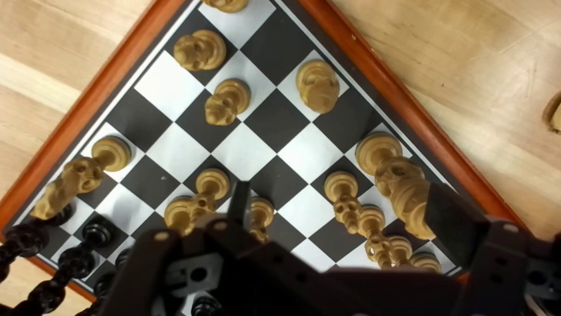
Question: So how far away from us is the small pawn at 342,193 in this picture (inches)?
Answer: 10

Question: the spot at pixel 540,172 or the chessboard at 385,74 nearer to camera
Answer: chessboard at 385,74

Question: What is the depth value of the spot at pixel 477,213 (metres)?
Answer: 0.13

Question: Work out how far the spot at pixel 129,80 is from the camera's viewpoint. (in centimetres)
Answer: 25

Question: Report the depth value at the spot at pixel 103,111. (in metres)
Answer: 0.26

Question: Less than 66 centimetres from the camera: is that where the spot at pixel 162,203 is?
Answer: yes

